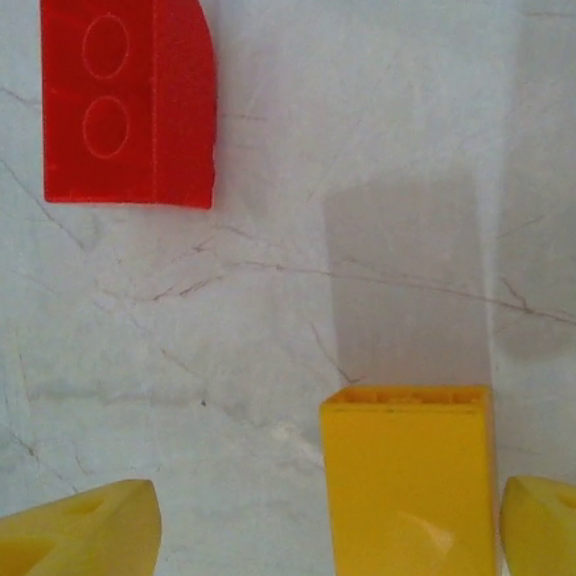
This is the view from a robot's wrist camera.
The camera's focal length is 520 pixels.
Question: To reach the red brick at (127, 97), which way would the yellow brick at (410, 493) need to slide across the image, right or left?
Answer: Left.

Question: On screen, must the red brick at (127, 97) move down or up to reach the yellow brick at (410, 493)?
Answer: Down.

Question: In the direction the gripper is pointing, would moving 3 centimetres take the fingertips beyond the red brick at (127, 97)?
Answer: No.

